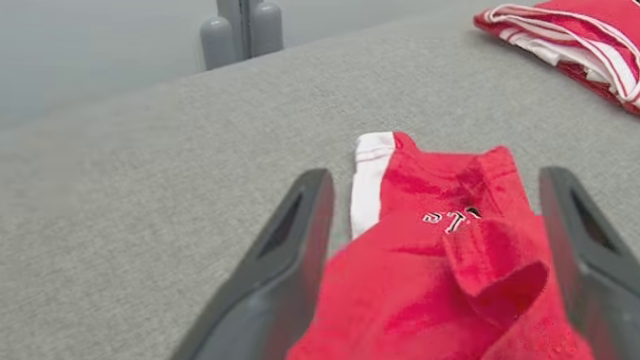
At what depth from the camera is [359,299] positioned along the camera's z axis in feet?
0.717

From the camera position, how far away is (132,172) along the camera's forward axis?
13.37 inches

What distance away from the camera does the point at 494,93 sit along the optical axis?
15.45 inches

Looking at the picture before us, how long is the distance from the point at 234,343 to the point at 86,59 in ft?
2.070

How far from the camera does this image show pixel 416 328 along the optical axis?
0.200 m

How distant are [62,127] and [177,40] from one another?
33.0 cm

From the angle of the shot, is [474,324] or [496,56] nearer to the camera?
[474,324]

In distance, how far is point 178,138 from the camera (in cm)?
36.1

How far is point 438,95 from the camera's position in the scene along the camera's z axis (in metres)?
0.390

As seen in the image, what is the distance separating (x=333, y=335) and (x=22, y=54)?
527mm

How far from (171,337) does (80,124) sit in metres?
0.179

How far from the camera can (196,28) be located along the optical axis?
68.3cm

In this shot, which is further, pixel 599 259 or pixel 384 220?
pixel 384 220

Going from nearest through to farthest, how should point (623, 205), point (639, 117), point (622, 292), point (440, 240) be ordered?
1. point (622, 292)
2. point (440, 240)
3. point (623, 205)
4. point (639, 117)

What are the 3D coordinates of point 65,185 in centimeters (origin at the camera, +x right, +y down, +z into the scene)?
(-14.0, 0.2, 33.6)

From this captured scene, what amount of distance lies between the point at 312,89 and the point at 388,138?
3.67 inches

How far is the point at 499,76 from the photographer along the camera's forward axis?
1.339ft

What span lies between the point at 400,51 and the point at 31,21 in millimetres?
381

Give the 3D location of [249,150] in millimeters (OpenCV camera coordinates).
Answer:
(-42, -18, 348)

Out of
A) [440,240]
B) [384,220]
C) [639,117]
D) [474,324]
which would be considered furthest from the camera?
[639,117]

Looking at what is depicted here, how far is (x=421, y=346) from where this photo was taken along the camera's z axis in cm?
19.4

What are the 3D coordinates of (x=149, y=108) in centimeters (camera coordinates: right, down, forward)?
(-11.2, -4.9, 38.6)

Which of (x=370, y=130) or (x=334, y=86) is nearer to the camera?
(x=370, y=130)
